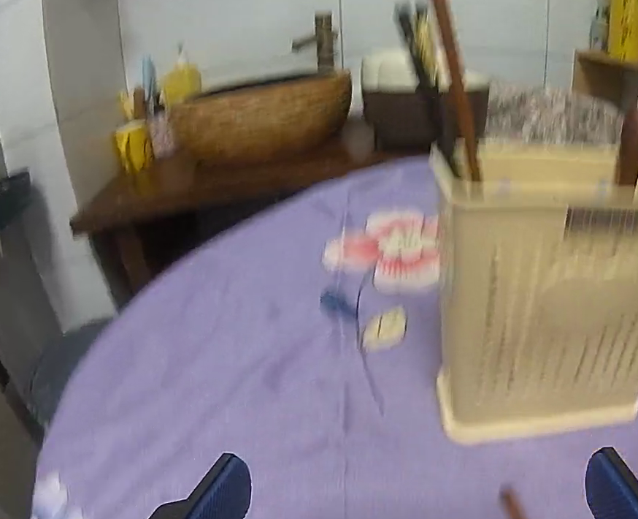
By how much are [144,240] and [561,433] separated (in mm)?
832

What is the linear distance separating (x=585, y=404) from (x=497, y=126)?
740 millimetres

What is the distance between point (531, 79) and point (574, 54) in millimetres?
176

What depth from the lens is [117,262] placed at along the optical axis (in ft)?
3.115

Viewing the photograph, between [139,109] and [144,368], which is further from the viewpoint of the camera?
[139,109]

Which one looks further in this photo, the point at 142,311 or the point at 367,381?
the point at 142,311

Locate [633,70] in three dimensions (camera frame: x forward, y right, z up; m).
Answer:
(1.058, 0.918, 0.644)

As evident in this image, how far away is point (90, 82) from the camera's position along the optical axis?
89.4 centimetres

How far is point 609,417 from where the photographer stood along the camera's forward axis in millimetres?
224

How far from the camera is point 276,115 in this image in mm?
773

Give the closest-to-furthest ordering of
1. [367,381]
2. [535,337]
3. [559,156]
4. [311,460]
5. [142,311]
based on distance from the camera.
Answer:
[535,337] → [559,156] → [311,460] → [367,381] → [142,311]

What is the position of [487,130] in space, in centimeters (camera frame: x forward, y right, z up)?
(84.9, 33.1, 27.4)

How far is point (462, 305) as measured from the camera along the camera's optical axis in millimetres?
193

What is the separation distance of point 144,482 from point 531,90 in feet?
2.956

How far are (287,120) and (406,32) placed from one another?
2.000 feet

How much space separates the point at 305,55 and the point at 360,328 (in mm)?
977

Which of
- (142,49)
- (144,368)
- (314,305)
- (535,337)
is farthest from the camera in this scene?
(142,49)

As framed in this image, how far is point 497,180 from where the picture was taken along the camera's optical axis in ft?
0.742

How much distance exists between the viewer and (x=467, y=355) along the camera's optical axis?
0.209 meters

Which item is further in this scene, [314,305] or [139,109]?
[139,109]

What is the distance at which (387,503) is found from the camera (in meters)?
0.211

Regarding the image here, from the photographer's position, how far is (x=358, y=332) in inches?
13.50

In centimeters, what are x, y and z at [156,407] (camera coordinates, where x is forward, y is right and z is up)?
(30.1, -12.3, -10.1)
